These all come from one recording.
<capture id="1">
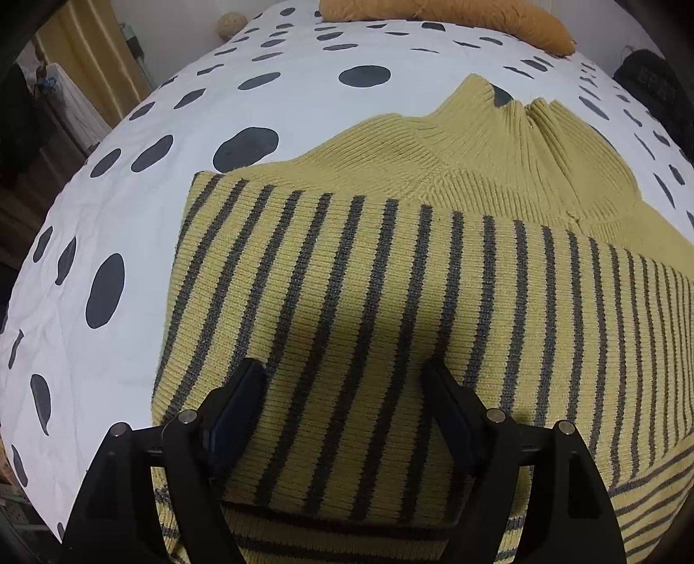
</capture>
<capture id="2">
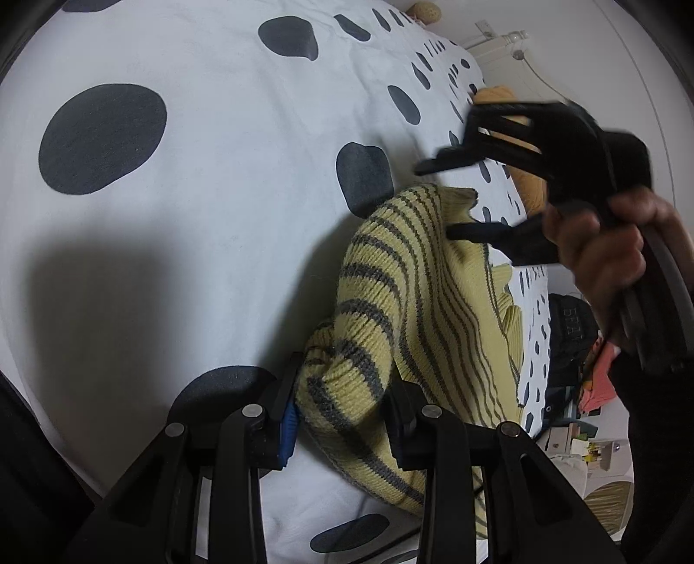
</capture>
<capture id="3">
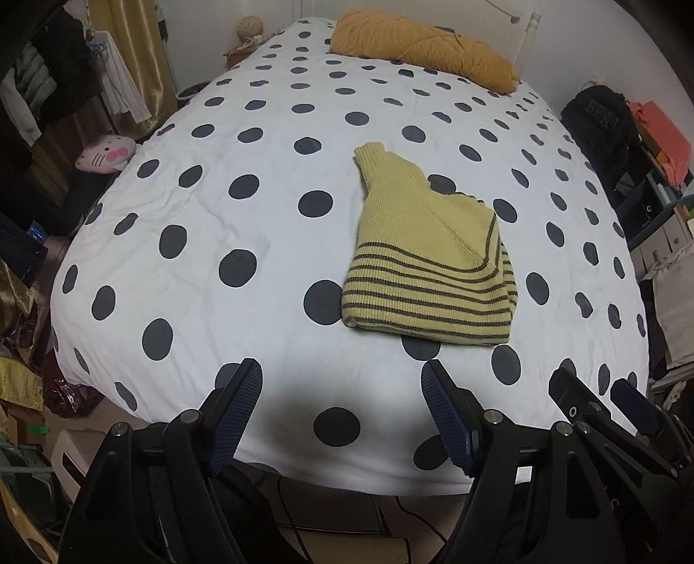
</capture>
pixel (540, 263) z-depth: 16 inches.
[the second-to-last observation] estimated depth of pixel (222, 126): 4 inches.
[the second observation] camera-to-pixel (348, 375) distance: 3 inches.
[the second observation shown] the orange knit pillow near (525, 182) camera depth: 37 inches.
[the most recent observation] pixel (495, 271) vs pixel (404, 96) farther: Pixel (404, 96).
